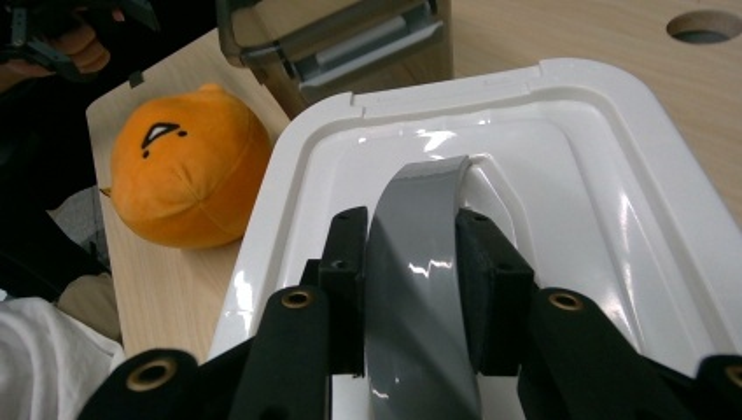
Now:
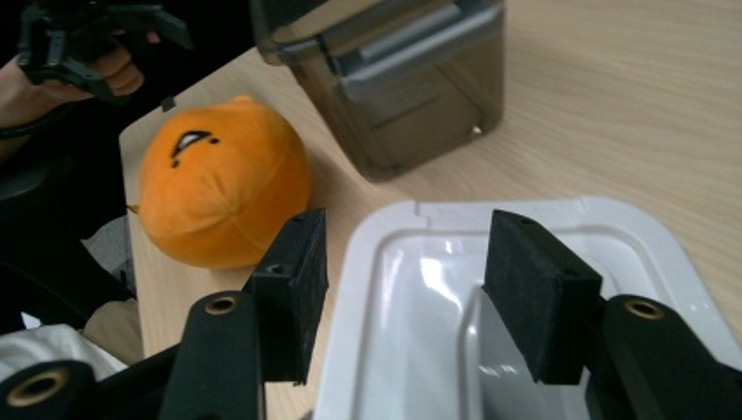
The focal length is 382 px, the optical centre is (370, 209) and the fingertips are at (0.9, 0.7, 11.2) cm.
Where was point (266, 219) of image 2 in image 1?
[231, 205]
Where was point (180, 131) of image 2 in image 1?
[149, 122]
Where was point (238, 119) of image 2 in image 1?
[205, 112]
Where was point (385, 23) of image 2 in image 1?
[339, 33]
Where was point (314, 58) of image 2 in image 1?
[274, 63]
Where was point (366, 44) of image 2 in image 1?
[322, 50]
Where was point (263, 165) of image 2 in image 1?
[228, 157]
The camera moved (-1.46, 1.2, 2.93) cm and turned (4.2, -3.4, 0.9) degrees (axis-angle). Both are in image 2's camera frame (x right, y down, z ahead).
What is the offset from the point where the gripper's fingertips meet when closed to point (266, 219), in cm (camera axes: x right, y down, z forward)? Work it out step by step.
Same point in image 1: (231, 205)
Lens distortion: small
Corrected for the turn = (231, 205) rotated by (-4.2, 3.4, -0.9) degrees = (256, 235)
Disparity in y = 235 − 219 = 16 px
Pixels from centre = 235 − 209 = 26 px
Depth = (focal length × move down − pixels from centre × move ahead) ÷ disparity = (382 × 1.2 − 26 × 2.93) ÷ 16 = (458.4 − 76.18) ÷ 16 = 382.22 ÷ 16 = 23.9 cm
Right of the camera = (x − centre x) × depth ÷ focal length = (266 − 370) × 23.9 ÷ 382 = -6.5 cm
Down from the camera = (y − centre y) × depth ÷ focal length = (219 − 209) × 23.9 ÷ 382 = 0.6 cm
From the fingertips = (right, down, depth) − fingertips = (-6.5, 0.6, 23.9) − (0.9, 0.7, 11.2) = (-7.4, -0.1, 12.7) cm
If I closed now, would that point be between the fingertips? no
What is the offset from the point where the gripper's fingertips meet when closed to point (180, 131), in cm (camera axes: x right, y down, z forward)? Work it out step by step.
Same point in image 1: (149, 122)
Lens distortion: small
Corrected for the turn = (149, 122) rotated by (-4.2, 3.4, -0.9) degrees = (180, 156)
Disparity in y = 156 − 131 = 25 px
Pixels from centre = 156 − 209 = -53 px
Depth = (focal length × move down − pixels from centre × move ahead) ÷ disparity = (382 × 1.2 − (-53) × 2.93) ÷ 25 = (458.4 − (-155.29)) ÷ 25 = 613.69 ÷ 25 = 24.5 cm
Right of the camera ≈ -12.3 cm
Down from the camera ≈ -5.1 cm
From the fingertips = (right, down, depth) − fingertips = (-12.3, -5.1, 24.5) − (0.9, 0.7, 11.2) = (-13.2, -5.8, 13.3) cm
If I closed now, would that point be between the fingertips? no
